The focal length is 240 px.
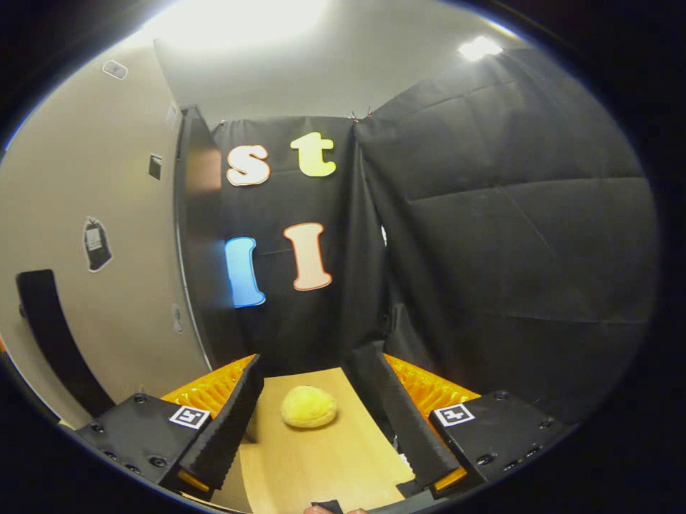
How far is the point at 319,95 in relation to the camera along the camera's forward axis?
1050 millimetres

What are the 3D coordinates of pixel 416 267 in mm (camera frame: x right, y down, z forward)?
(271, 42, 811)

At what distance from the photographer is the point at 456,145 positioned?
57.5 cm

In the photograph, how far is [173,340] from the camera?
240mm

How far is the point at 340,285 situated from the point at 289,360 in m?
0.46

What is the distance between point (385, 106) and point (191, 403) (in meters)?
1.20

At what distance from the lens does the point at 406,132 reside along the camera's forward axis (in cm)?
75.9

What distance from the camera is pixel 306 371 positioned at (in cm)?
95.2

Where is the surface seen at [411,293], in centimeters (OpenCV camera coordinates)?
(27.1, 16.0, 85.1)

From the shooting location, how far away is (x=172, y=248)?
28.4cm

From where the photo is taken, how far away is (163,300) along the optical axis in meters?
0.24

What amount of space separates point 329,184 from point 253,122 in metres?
0.55

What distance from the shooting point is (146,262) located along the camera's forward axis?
21.1 cm

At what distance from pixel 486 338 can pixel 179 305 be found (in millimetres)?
742

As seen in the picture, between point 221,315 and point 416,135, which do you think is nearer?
point 221,315

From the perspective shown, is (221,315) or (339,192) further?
(339,192)

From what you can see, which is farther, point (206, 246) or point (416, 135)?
point (416, 135)

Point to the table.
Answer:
[316, 463]
